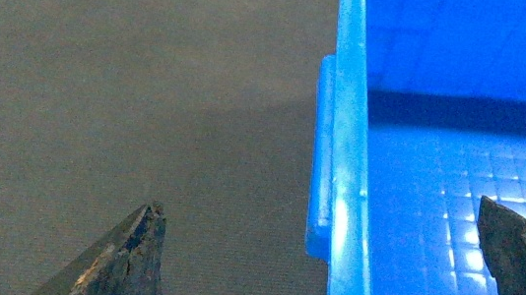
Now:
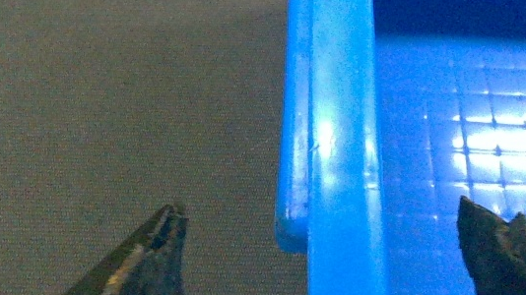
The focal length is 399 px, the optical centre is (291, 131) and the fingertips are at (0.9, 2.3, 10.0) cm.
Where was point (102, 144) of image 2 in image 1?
[161, 197]
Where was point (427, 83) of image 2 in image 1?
[419, 163]
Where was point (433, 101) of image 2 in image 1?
[425, 179]
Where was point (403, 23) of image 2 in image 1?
[404, 117]
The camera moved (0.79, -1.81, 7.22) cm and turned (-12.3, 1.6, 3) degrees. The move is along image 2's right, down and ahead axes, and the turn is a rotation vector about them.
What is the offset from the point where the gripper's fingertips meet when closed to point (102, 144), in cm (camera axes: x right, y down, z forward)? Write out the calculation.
In image 1: (161, 197)
Lens distortion: small
Corrected for the turn = (161, 197) rotated by (12.3, -1.6, -3) degrees = (152, 118)
Shift in x = 152 - 102 = 50 px
Pixels from centre = 152 - 291 = -139 px
Depth = (focal length * move right - pixels from centre * move ahead) / shift = (399 * 0.79 - (-139) * 7.22) / 50 = (315.21 - (-1003.58)) / 50 = 1318.79 / 50 = 26.4 cm
Right of the camera = (x - centre x) * depth / focal length = (102 - 291) * 26.4 / 399 = -12.5 cm
Down from the camera = (y - centre y) * depth / focal length = (144 - 131) * 26.4 / 399 = 0.9 cm
Offset = (right, down, depth) - fingertips = (-12.5, 0.9, 26.4) - (0.9, 2.3, 10.0) = (-13.4, -1.4, 16.4) cm
Between the fingers? no
